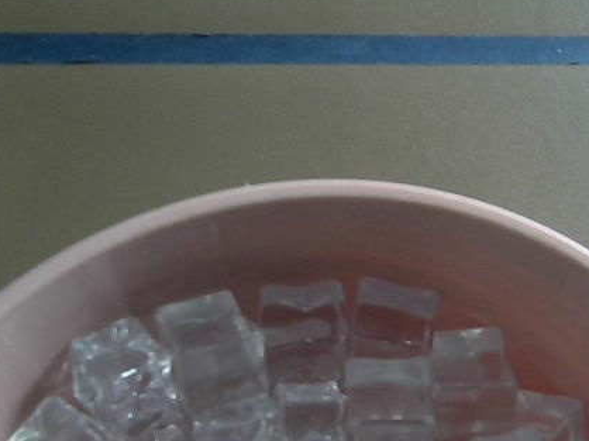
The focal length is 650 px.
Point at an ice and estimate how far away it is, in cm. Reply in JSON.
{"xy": [396, 314], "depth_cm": 18.0}
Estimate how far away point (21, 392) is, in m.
0.15
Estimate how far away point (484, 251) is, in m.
0.14
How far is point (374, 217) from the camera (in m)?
0.14
